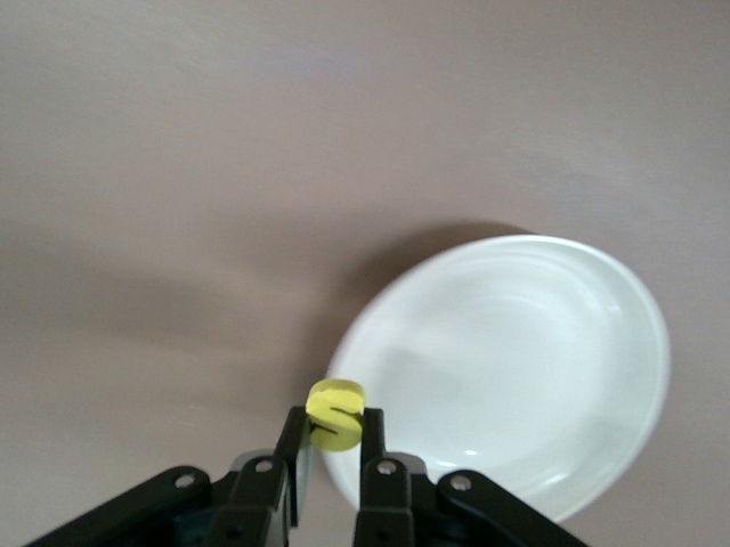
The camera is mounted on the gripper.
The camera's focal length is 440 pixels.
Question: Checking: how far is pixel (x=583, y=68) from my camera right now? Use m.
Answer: 0.219

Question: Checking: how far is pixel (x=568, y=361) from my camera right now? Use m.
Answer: 0.264

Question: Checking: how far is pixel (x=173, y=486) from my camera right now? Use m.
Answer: 0.107

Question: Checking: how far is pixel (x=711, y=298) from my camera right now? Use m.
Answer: 0.275

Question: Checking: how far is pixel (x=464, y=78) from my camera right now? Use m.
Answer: 0.212

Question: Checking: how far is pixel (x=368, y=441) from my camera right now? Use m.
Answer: 0.134

